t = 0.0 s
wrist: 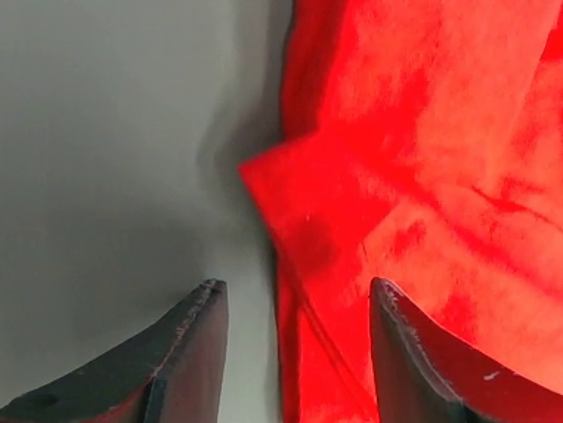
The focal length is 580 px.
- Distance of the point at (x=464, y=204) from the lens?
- 186 mm
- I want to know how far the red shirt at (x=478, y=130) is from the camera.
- 177 mm
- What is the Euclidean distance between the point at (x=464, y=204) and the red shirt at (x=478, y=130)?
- 24 mm
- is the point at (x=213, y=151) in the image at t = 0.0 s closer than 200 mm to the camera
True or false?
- true
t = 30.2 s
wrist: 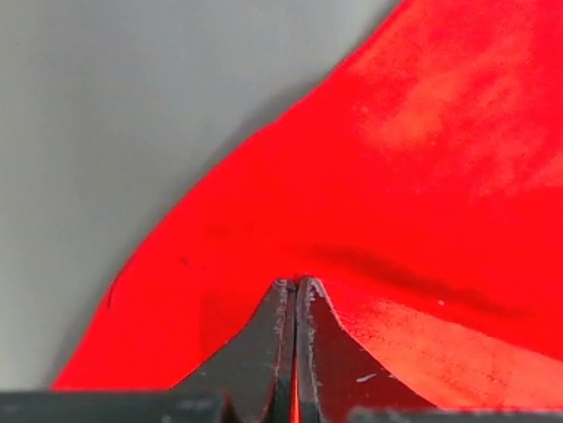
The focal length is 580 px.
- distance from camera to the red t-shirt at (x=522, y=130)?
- 186 mm
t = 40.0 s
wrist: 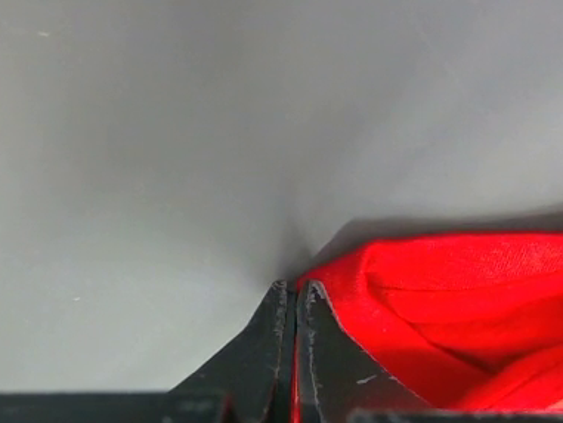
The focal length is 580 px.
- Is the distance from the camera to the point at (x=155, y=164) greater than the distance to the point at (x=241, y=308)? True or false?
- false
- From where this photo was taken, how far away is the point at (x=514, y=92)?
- 123 mm
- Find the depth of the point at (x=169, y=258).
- 143 mm
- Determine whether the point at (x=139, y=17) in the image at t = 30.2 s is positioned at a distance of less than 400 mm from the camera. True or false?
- true
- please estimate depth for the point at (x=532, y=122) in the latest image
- 128 mm
